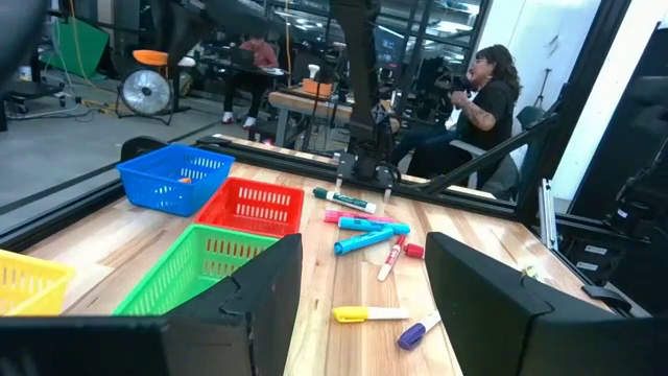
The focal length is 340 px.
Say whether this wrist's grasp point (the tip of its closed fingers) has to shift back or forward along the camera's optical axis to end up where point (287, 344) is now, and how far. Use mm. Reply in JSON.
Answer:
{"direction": "back", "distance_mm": 22}

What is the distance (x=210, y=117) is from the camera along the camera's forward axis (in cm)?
419.8

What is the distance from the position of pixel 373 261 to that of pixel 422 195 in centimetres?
31.2

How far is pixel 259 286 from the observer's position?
6.9cm

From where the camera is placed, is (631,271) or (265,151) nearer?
(265,151)

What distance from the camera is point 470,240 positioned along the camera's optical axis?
1.968 ft

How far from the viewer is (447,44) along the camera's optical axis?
3598 millimetres

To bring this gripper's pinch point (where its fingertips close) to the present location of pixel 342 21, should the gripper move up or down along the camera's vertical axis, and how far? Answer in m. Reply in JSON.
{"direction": "up", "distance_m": 0.294}

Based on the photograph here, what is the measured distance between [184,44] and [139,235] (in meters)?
0.236

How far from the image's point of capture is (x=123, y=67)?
13.889 feet

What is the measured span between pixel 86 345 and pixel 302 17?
433.6cm

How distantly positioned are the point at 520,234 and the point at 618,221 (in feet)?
0.880

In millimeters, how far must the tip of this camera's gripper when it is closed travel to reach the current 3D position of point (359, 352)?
243

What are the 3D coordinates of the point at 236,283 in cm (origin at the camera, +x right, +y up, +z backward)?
(-2.1, -1.9, -7.0)

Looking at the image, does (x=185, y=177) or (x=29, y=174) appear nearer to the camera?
(x=185, y=177)

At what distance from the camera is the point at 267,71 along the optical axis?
3420 millimetres

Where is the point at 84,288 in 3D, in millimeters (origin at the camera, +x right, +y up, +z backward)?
(-239, -92, -317)

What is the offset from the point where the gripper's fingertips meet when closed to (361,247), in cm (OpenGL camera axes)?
(2.7, -6.1, -38.0)

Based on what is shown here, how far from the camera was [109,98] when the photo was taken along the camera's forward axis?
400.5cm

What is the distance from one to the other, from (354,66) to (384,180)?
0.255 m

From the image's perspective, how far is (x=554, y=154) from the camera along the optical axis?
68.6cm

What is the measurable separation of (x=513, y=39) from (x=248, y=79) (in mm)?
2801

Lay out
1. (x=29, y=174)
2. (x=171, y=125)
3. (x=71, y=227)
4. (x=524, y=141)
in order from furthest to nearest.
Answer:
1. (x=171, y=125)
2. (x=29, y=174)
3. (x=524, y=141)
4. (x=71, y=227)

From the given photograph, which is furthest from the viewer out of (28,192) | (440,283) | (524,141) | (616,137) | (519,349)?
(616,137)

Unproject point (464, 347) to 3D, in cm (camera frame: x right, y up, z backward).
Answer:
(3.2, -3.8, -8.3)

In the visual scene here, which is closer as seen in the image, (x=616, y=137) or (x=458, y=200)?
(x=458, y=200)

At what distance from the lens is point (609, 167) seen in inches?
99.22
